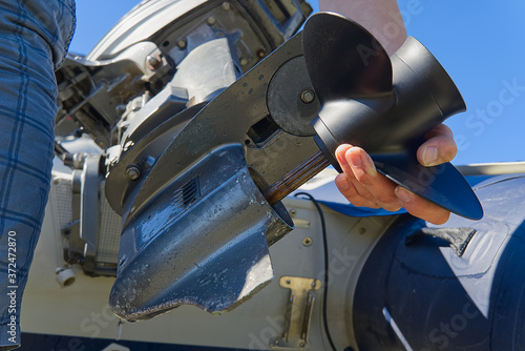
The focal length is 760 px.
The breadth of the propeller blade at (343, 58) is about 0.080 meters.
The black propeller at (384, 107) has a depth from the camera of 0.569 meters.
